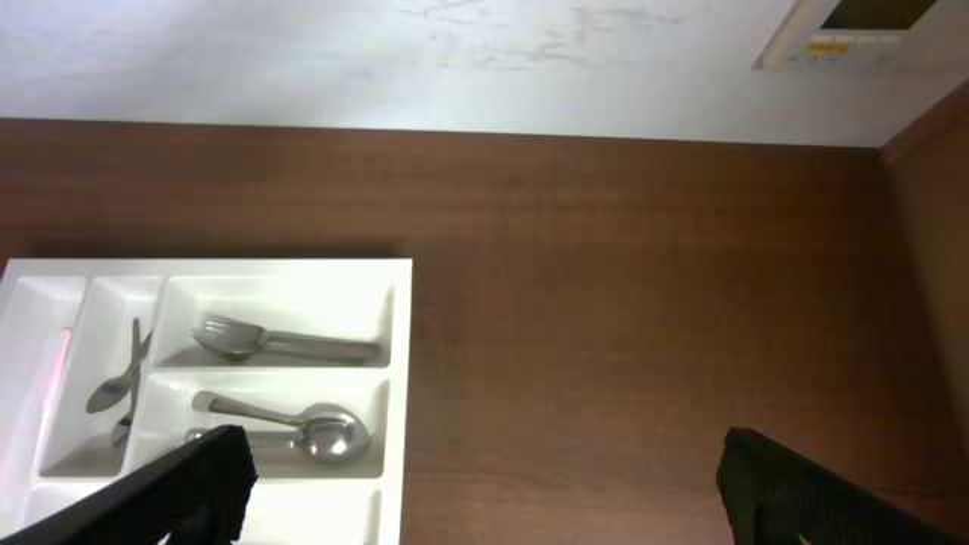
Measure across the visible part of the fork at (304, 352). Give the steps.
Actual size ≈ 19.2 cm
Opposite edges: (192, 332), (365, 363)
Size in pixels = √((365 - 192)² + (363 - 332)²) = 176 px
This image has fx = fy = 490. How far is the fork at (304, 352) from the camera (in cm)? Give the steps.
Distance = focal length × actual size / size in pixels = 490 × 19.2 / 176 = 53.5 cm
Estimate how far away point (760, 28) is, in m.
0.476
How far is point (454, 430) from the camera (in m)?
0.511
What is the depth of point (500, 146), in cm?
63.8
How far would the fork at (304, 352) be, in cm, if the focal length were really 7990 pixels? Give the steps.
Distance = focal length × actual size / size in pixels = 7990 × 19.2 / 176 = 871.6 cm
